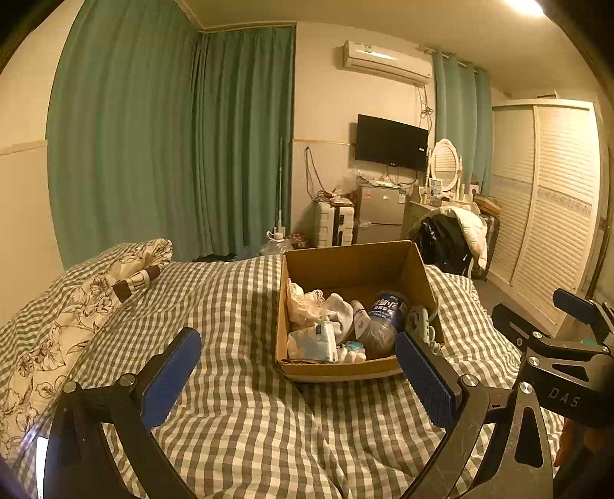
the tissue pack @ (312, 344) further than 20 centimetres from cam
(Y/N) Y
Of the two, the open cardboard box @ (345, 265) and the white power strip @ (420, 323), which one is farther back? Probably the open cardboard box.
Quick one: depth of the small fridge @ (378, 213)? Estimated at 174.9 centimetres.
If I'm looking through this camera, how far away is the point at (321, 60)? It's 155.4 centimetres away.
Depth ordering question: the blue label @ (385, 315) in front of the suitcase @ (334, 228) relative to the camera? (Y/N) Y
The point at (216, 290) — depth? I'd estimate 40.3 centimetres.
